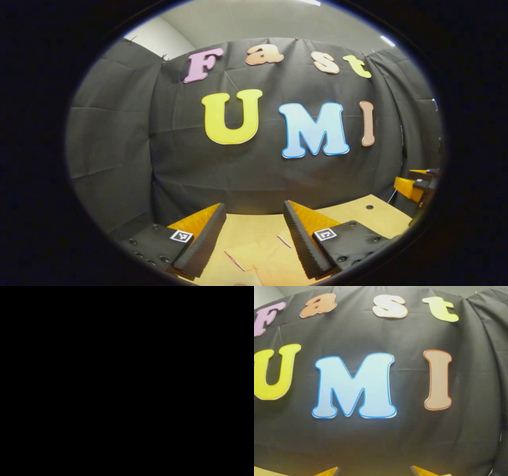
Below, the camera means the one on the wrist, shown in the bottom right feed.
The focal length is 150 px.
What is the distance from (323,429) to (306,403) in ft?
0.581

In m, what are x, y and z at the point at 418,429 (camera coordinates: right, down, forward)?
(0.186, 0.260, 0.629)

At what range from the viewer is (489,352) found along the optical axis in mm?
779

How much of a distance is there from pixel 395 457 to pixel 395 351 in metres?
0.630

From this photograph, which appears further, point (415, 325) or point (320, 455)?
point (415, 325)

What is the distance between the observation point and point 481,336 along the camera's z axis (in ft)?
2.721

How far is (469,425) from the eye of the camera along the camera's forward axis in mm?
622

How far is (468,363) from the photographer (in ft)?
2.506

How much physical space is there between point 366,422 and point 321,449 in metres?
0.279

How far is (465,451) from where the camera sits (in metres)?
0.575

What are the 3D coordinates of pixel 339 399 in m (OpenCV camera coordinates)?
(-0.199, 0.099, 0.665)

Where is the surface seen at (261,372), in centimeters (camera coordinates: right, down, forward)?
(-73.1, -11.1, 65.8)

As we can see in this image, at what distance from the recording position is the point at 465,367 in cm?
76.2

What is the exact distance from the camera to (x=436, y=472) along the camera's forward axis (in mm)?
558

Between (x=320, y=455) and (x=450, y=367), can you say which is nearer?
(x=320, y=455)

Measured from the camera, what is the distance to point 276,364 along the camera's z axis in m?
0.699

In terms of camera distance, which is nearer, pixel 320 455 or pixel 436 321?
pixel 320 455

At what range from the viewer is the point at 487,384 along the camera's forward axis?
0.697 m

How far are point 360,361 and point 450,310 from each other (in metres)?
0.927

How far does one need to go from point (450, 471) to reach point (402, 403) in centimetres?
51.4

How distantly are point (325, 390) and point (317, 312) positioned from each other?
2.213 feet
